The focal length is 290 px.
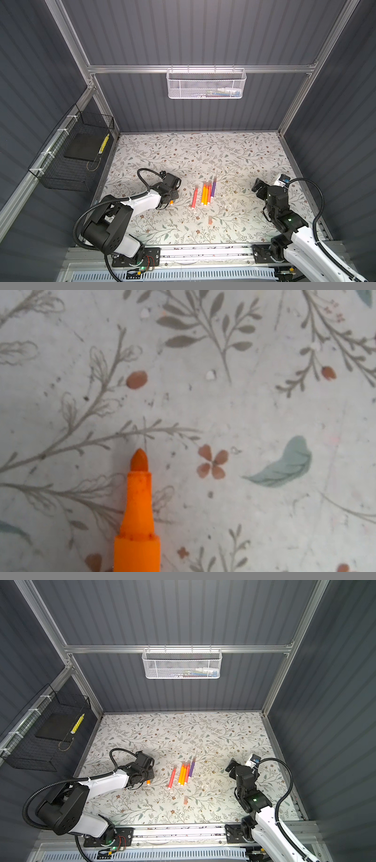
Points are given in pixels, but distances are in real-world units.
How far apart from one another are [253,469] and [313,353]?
0.05 m

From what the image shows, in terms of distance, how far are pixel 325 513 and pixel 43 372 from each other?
0.11 m

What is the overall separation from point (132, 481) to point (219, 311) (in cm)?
6.8

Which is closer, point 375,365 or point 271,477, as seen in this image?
point 271,477

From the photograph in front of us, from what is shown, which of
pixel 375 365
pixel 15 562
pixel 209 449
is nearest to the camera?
pixel 15 562

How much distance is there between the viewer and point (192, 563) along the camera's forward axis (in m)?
0.10

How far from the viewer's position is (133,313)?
0.11 meters

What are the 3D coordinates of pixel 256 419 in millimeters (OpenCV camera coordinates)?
(24, -3, 116)

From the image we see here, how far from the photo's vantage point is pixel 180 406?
107 millimetres

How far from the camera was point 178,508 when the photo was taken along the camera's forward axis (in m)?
0.10

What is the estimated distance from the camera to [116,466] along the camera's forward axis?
9.7 centimetres

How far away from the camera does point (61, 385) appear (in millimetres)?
95

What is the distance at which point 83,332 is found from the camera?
0.10 m

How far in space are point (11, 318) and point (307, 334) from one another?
0.357ft

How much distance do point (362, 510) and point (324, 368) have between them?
0.05 metres

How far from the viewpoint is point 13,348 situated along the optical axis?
0.09 meters

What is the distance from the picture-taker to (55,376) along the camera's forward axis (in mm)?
94

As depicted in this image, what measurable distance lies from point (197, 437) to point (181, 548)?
3.7 cm

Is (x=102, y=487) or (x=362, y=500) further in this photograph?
(x=362, y=500)

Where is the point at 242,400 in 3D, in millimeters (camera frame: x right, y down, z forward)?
(19, -10, 115)

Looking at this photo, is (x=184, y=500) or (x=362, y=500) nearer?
(x=184, y=500)

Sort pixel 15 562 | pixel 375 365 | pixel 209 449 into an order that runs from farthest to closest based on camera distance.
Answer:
pixel 375 365 > pixel 209 449 > pixel 15 562

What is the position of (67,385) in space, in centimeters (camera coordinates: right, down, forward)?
(-4.1, -1.4, 9.5)
